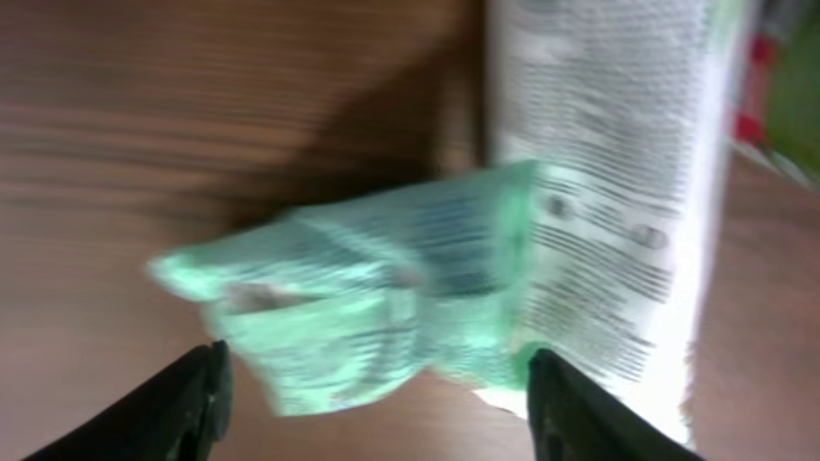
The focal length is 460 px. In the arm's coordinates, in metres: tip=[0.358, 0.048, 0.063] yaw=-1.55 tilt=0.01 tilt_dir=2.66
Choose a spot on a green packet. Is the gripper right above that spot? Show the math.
Green packet: at (358, 293)
Going straight down, the gripper lands at: (368, 270)
Gap right in the image ≈ -0.003 m
Gap up in the image ≈ -0.009 m
Image right, in the arm's axes = (cos(yaw), sin(yaw)) = (cos(-1.55), sin(-1.55)) = (0.021, -1.000)
Image up, in the arm's axes = (-sin(yaw), cos(yaw)) = (1.000, 0.021)
Move = gap right × image right + gap up × image up = -0.003 × (0.021, -1.000) + (-0.009) × (1.000, 0.021) = (-0.009, 0.003) m
New position = tip + move = (0.358, 0.048) + (-0.009, 0.003) = (0.349, 0.051) m
Length of the move = √((-0.009)² + 0.003²) = 0.009 m
Lined up (within 0.02 m)? 0.009 < 0.02, so yes
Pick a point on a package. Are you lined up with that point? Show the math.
Package: at (618, 34)
Going straight down, the gripper lands at: (368, 270)
Gap right in the image ≈ 0.050 m
Gap up in the image ≈ 0.065 m
Image right, in the arm's axes = (cos(yaw), sin(yaw)) = (cos(-1.55), sin(-1.55)) = (0.021, -1.000)
Image up, in the arm's axes = (-sin(yaw), cos(yaw)) = (1.000, 0.021)
Move = gap right × image right + gap up × image up = 0.050 × (0.021, -1.000) + 0.065 × (1.000, 0.021) = (0.066, -0.049) m
New position = tip + move = (0.358, 0.048) + (0.066, -0.049) = (0.424, -0.001) m
Length of the move = √(0.066² + (-0.049)²) = 0.082 m
Lined up (within 0.02 m)? 0.082 ≥ 0.02, so no
